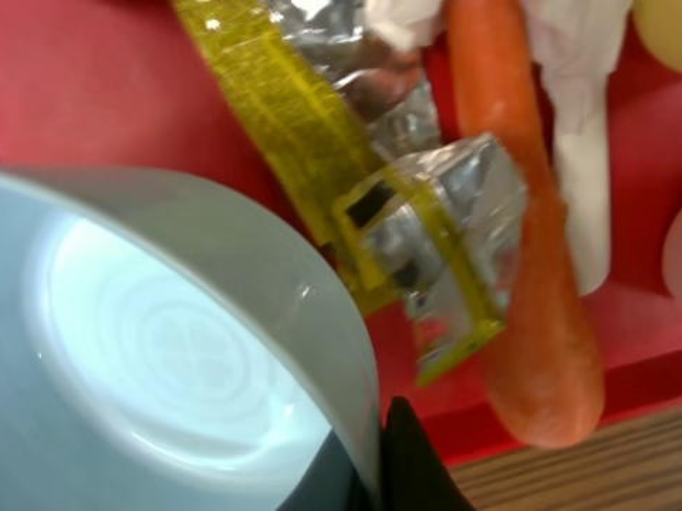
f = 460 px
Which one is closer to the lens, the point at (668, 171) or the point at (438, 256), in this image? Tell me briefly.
Should be the point at (438, 256).
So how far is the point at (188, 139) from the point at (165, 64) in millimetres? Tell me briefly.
About 22 millimeters apart.
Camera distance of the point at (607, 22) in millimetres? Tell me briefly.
The depth is 110 millimeters.
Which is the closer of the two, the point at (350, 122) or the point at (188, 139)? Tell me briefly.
Going with the point at (350, 122).
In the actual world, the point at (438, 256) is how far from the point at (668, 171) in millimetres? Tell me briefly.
Approximately 108 millimeters.
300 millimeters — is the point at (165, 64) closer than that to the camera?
yes
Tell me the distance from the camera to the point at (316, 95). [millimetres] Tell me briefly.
It's about 116 millimeters away.
